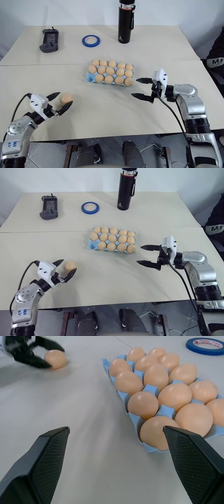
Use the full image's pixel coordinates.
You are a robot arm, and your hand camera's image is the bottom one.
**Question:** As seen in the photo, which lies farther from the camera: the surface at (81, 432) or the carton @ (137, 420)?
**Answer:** It would be the surface at (81, 432).

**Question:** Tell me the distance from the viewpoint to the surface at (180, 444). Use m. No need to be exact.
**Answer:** About 0.08 m.

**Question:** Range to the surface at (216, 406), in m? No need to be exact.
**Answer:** Around 0.18 m.

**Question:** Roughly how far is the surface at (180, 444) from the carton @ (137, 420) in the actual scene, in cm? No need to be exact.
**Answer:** Around 10 cm.

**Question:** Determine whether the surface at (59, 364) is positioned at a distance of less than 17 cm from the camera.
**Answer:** No

